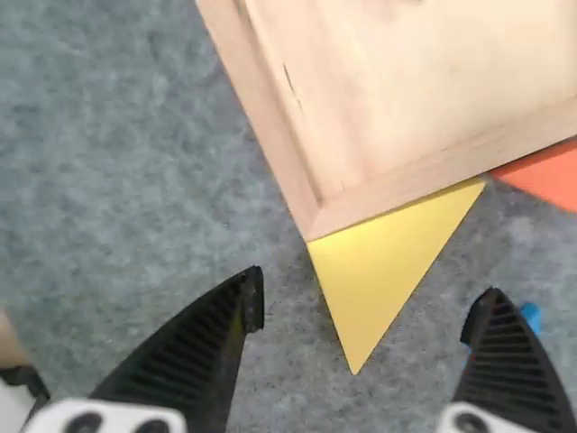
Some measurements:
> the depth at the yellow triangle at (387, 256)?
15.1 cm
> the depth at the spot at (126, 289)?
16.0 cm
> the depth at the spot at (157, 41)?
12.5 cm
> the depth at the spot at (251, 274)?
11.9 cm
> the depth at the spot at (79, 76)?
12.7 cm
